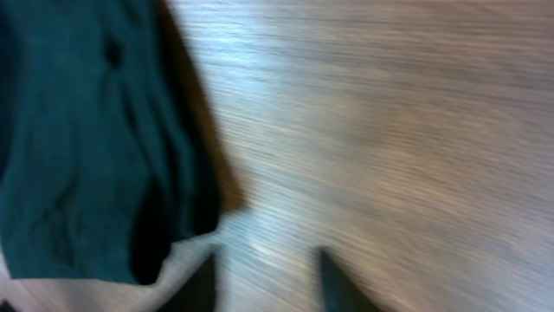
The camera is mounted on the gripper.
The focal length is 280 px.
Q1. What's the camera's distance to the spot at pixel column 551, row 172?
Options: 8.9 cm | 5.5 cm
A1. 8.9 cm

Q2. Distance of the spot at pixel column 178, row 138 from the lens?
Options: 26.9 cm | 46.5 cm | 15.6 cm
A2. 15.6 cm

Q3. Tell me the distance between the camera and the spot at pixel column 328, row 84.
Options: 11.7 cm | 6.7 cm
A3. 11.7 cm

Q4. does the spot at pixel column 301, row 22 sit closer to the lens than the spot at pixel column 229, row 251 does
Options: Yes | No
A4. Yes

